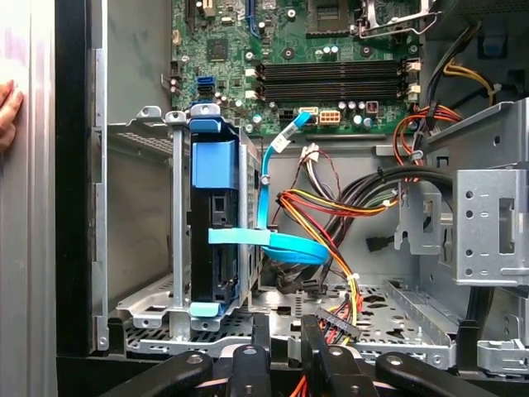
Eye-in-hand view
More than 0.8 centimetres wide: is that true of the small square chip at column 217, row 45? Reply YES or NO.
YES
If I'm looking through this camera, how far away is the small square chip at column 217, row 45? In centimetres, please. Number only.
33.0
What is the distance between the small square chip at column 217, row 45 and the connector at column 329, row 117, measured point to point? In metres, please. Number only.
0.136
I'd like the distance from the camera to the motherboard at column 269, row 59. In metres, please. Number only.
0.324
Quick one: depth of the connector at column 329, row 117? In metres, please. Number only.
0.310
